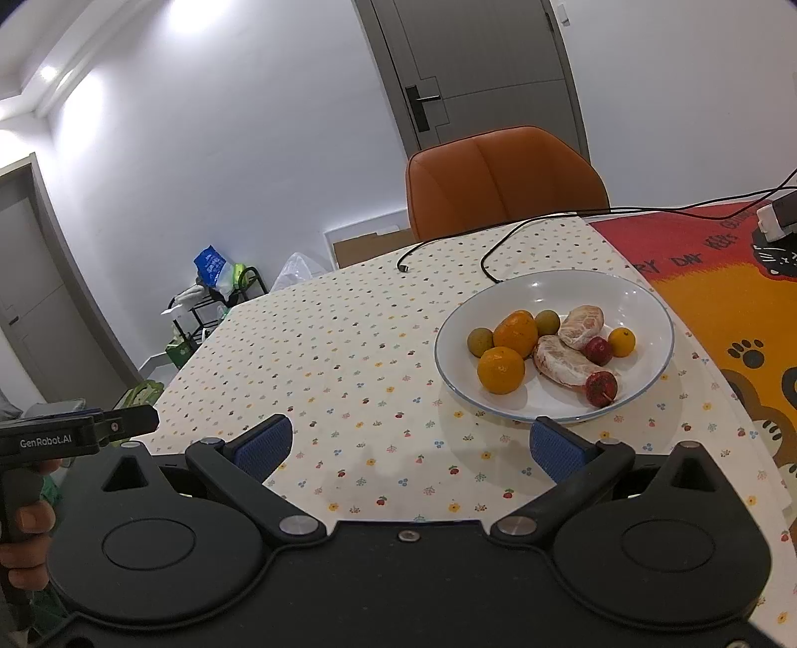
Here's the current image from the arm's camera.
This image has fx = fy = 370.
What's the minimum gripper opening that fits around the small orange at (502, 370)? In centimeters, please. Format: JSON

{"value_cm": 4}

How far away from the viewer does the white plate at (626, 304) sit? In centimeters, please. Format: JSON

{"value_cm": 31}

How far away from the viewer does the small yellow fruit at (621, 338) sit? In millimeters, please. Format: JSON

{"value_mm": 275}

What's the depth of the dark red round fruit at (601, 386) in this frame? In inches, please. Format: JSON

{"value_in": 9}

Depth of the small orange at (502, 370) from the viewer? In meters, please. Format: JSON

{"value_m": 0.28}

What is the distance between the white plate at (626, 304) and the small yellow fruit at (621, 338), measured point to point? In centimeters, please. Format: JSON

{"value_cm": 5}

